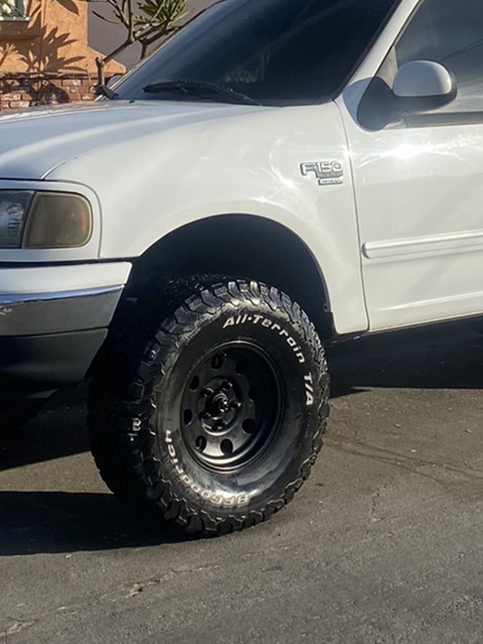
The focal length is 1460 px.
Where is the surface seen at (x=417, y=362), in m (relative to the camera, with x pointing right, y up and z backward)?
(0.97, -0.22, -8.11)

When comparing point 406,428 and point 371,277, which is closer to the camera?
point 371,277

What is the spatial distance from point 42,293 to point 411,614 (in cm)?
154

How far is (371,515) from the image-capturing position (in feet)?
18.0

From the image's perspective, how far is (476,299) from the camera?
6042 millimetres

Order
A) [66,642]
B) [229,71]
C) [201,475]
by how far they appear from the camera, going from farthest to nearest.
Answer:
[229,71] > [201,475] > [66,642]

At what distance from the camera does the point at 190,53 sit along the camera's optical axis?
252 inches

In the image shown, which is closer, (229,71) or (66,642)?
(66,642)

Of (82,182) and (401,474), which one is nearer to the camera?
(82,182)

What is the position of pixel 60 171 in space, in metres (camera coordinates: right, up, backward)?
(-0.60, 0.50, -4.85)

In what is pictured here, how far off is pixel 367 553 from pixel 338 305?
3.21 feet

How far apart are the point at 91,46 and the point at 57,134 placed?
15598mm

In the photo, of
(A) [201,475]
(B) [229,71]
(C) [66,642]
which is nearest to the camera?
(C) [66,642]

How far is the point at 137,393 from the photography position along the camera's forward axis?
492 centimetres

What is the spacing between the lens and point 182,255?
5.39m

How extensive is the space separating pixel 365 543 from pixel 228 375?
77 cm

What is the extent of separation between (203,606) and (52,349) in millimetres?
944

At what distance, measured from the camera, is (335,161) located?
17.9 ft

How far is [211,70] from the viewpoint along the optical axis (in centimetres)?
618

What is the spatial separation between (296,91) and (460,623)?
2291 mm

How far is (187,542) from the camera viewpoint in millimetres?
5227

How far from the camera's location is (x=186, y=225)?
5.14m

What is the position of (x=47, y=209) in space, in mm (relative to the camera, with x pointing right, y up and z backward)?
(-636, 368, -4829)
